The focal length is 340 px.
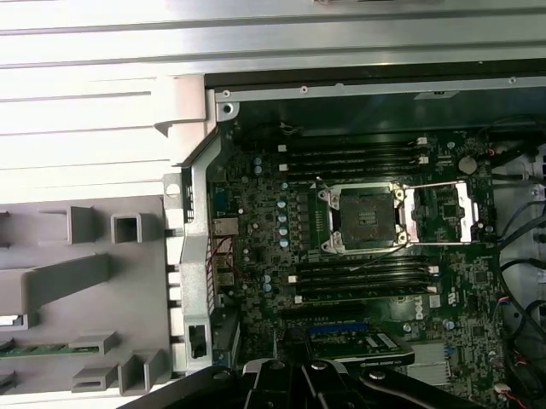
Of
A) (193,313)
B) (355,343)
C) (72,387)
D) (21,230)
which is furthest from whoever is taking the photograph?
(21,230)

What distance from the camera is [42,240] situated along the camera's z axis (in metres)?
0.371

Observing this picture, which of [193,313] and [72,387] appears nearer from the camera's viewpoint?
[193,313]

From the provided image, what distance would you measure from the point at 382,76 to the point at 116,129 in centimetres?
29.8

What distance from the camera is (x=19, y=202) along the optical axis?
0.377 m

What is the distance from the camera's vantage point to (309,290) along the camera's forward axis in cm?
35.3

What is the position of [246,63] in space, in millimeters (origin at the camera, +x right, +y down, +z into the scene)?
(-28, -166, 388)

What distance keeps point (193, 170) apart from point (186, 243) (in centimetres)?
4.8

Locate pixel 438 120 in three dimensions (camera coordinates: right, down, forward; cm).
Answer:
(16.3, -8.5, 32.8)

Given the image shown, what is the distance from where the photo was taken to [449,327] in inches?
14.03

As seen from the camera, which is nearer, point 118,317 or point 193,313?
point 193,313

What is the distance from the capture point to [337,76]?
0.706 ft

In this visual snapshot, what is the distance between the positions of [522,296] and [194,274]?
0.378 m

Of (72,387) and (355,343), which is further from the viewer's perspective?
(72,387)

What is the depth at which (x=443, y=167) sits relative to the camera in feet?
1.209

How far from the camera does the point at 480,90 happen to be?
0.222 metres

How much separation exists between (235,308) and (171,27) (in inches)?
12.81

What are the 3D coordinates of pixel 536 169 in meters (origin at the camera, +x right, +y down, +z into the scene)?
(0.303, -0.043, 0.383)

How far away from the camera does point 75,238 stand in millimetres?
340

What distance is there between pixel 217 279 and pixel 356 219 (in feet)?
0.517

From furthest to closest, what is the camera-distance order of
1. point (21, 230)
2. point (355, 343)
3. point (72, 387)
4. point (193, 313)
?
point (21, 230) → point (72, 387) → point (355, 343) → point (193, 313)

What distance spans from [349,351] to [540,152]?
313mm

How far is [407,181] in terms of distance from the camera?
0.365 meters
